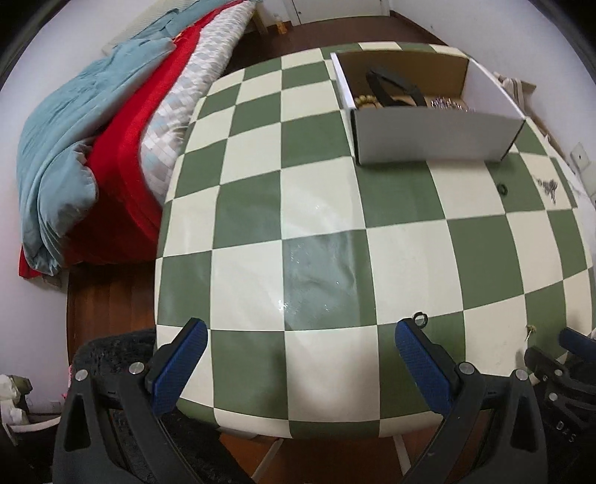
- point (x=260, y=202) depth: 22.1 centimetres
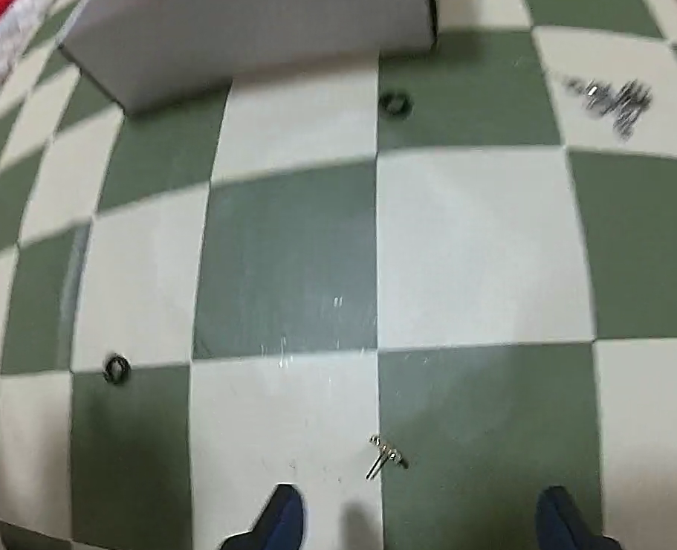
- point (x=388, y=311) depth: 15.9 centimetres
